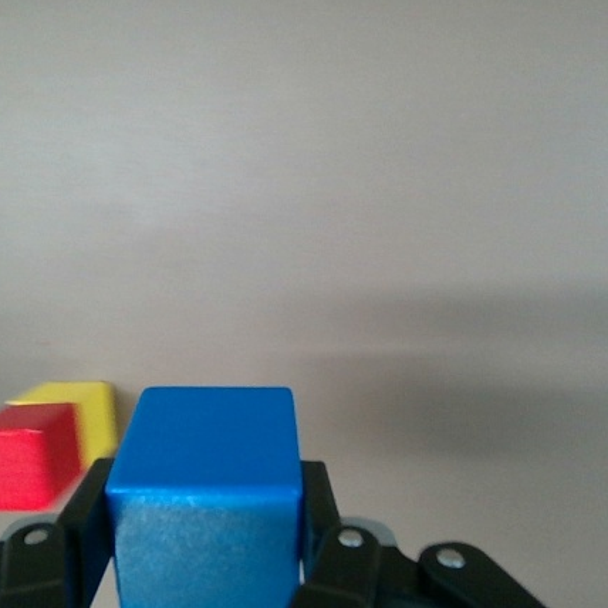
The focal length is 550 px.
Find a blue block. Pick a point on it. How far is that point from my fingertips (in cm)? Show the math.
Where the fingertips would meet: at (213, 492), depth ≈ 16.4 cm
Blue block: at (205, 495), depth ≈ 13.2 cm
Forward = object depth − fingertip depth = 13.2 − 16.4 = -3.2 cm
Right of the fingertips ≈ 0.0 cm
Down from the fingertips ≈ -1.1 cm
Straight-line distance = √(forward² + right² + down²) = √((-3.2)² + 0.0² + (-1.1)²) = 3.4 cm
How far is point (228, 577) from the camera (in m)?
0.14
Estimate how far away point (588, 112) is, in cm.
33.0
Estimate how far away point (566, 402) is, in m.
0.35
